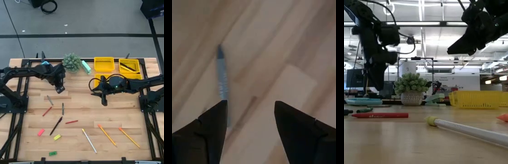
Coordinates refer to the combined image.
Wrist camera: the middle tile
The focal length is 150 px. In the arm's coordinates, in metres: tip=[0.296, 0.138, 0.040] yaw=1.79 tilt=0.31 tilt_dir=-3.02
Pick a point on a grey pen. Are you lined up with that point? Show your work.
Grey pen: pixel (222, 82)
Spot straight below the gripper: (248, 98)
Error right in the image ≈ -0.026 m
Error up in the image ≈ 0.019 m
Image right, in the arm's axes = (cos(yaw), sin(yaw)) = (cos(1.79), sin(1.79)) = (-0.217, 0.976)
Image up, in the arm's axes = (-sin(yaw), cos(yaw)) = (-0.976, -0.217)
Move = error right * image right + error up * image up = -0.026 * (-0.217, 0.976) + 0.019 * (-0.976, -0.217) = (-0.013, -0.029) m
New position = tip + move = (0.296, 0.138) + (-0.013, -0.029) = (0.283, 0.109) m
Length of the move = sqrt((-0.013)^2 + (-0.029)^2) = 0.032 m
Lined up (within 0.02 m)? 0.032 >= 0.02, so no
